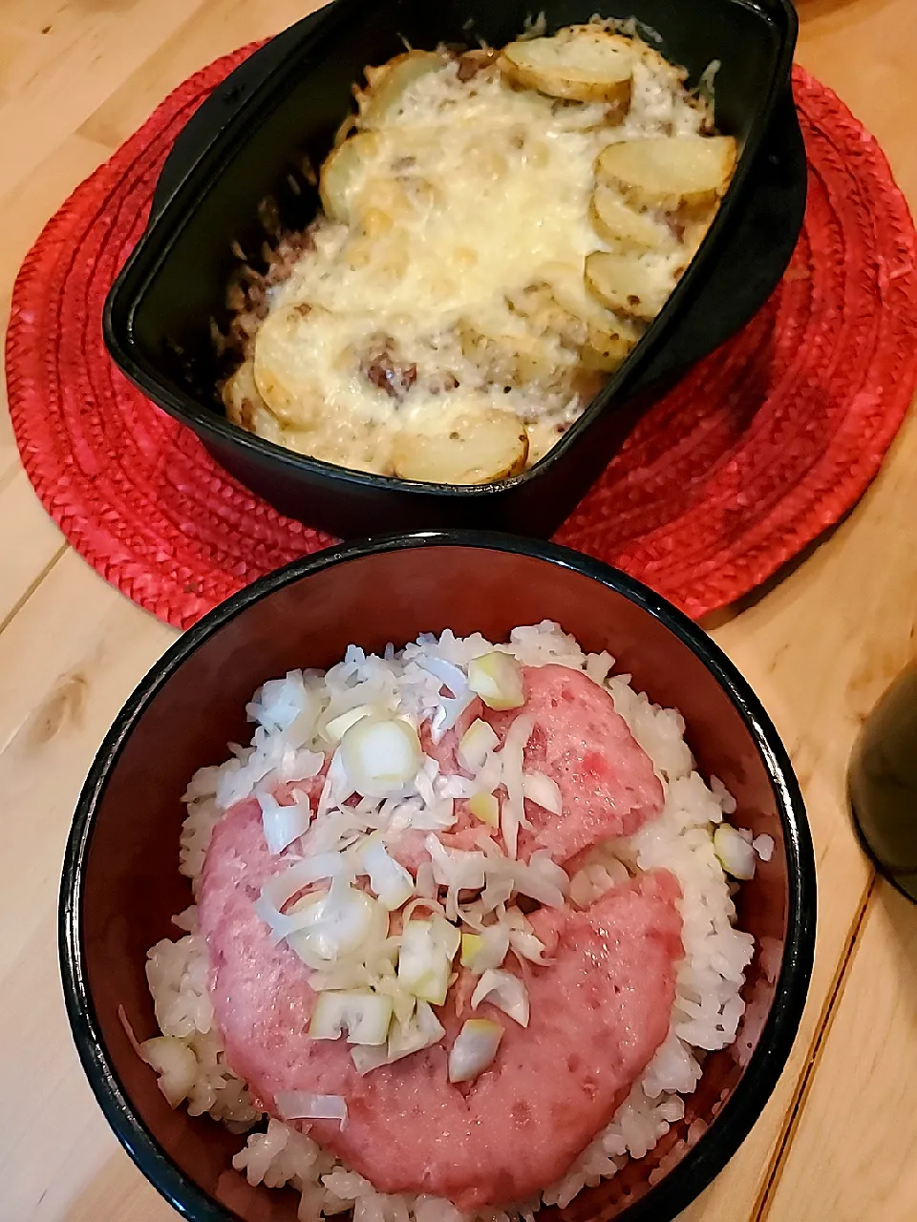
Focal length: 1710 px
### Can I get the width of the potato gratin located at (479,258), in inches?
~4.3 in.

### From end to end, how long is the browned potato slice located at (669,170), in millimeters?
~42 mm.

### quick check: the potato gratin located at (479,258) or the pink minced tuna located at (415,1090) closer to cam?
The pink minced tuna.

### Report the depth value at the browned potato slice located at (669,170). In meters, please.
~0.525 m.

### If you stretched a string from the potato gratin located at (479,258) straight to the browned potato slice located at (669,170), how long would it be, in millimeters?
~66 mm.

